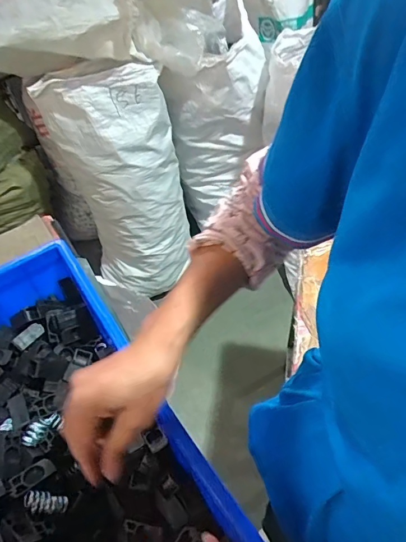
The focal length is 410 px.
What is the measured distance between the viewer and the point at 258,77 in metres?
1.334

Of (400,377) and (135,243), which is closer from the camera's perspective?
(400,377)

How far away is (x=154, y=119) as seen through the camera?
119.5cm

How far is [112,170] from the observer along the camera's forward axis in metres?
1.172

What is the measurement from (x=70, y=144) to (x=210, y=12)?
70.5cm

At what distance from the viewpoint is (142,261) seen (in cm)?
144.9

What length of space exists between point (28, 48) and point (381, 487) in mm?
1083

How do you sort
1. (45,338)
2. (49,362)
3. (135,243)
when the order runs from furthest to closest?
1. (135,243)
2. (45,338)
3. (49,362)

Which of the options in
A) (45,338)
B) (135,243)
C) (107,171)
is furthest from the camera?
(135,243)

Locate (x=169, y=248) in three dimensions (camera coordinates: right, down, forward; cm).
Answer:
(-12.5, -8.3, 152.3)

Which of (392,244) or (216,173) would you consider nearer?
(392,244)

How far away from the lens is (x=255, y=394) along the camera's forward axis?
1.415 meters

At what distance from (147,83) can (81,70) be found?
0.815ft

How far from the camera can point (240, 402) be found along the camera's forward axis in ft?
4.523

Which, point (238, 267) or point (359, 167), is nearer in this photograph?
point (359, 167)

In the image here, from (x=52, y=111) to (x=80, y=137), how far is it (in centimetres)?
11.2

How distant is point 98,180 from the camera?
1.170 m

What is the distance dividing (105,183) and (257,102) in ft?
1.958

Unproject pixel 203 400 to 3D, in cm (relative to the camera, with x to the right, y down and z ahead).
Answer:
(0.1, 43.0, 135.6)

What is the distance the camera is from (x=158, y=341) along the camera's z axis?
0.339 metres

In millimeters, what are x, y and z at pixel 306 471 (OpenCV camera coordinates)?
(88, 171, 348)

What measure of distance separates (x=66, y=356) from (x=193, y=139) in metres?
1.054

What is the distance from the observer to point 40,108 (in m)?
0.975
